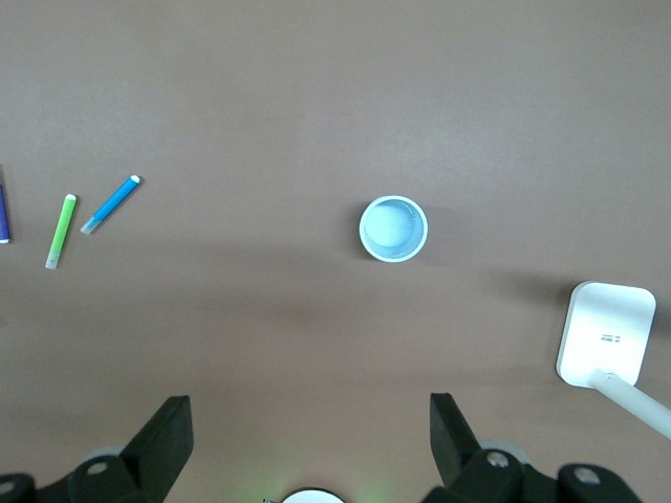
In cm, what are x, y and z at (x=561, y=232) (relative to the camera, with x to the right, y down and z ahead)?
(34.5, -3.2, 62.2)

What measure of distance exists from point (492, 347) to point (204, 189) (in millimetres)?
529

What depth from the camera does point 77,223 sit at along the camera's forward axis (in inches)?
26.44

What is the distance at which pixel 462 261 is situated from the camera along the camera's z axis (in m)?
0.64

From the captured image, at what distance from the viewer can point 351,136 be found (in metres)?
0.62

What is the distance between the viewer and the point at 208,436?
0.71 m

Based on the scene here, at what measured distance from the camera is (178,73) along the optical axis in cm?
62.6

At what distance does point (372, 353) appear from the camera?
0.67 m

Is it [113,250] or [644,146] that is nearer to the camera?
[644,146]

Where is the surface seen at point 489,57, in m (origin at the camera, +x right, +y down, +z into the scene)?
(0.222, -0.289, 0.592)

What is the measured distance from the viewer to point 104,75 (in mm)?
634

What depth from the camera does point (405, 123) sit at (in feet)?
2.02

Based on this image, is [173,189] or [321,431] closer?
[173,189]

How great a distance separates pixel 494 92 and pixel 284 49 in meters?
0.32

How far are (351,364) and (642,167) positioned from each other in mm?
539

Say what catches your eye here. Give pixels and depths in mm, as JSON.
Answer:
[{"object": "blue marker", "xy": [111, 203], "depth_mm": 651}, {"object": "light blue cup", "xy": [393, 228], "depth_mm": 633}]

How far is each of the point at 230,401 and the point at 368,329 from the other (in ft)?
0.90
